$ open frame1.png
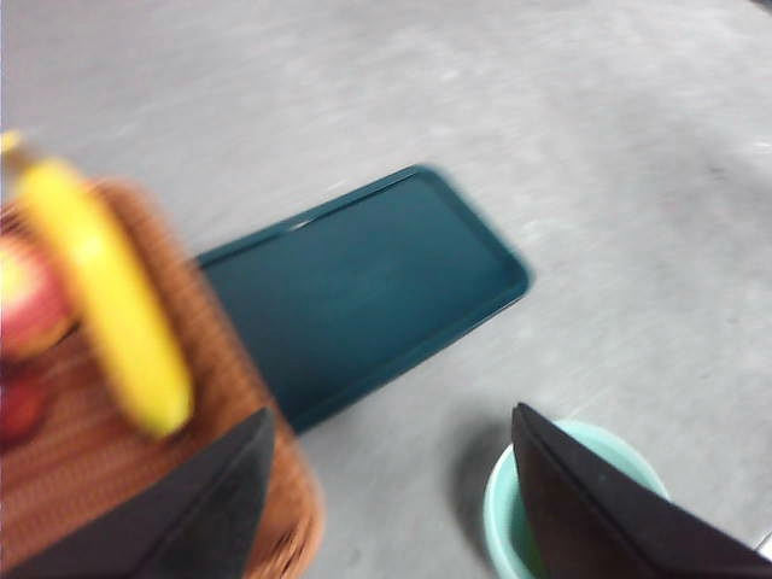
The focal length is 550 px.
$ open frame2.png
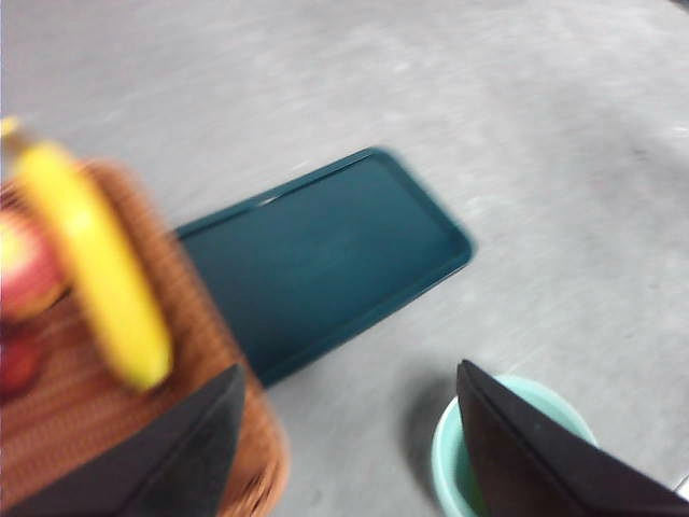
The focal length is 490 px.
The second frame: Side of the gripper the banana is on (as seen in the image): left
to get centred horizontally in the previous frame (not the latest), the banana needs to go right.
